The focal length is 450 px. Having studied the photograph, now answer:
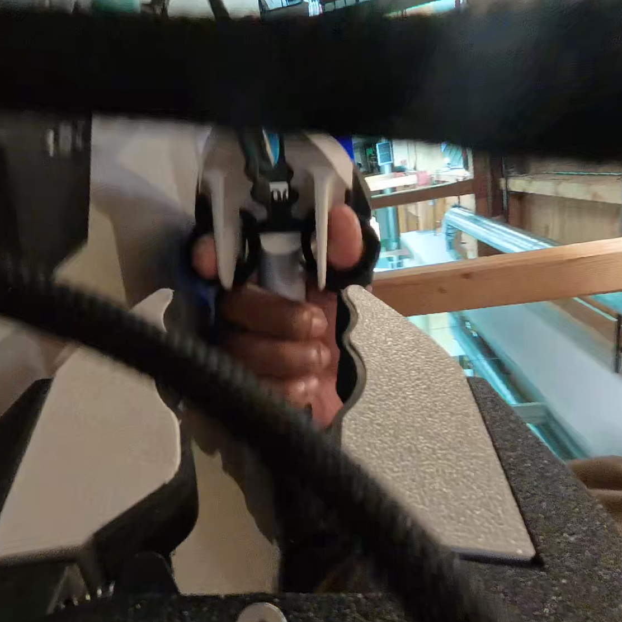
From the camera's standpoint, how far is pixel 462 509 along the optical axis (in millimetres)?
69

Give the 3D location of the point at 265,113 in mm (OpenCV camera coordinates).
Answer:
(-4, -18, 41)

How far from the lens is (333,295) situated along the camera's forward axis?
9.65 inches

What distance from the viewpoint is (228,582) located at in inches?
9.60

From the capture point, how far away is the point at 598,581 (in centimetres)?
6.1

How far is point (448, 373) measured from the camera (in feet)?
0.315

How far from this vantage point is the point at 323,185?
0.591 ft

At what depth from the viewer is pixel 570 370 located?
3.767 m

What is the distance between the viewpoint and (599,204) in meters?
4.460

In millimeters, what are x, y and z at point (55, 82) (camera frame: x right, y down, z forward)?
(-23, -20, 38)

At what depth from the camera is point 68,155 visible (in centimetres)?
9.9

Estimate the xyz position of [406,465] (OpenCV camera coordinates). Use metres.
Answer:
(0.015, 0.026, 0.075)
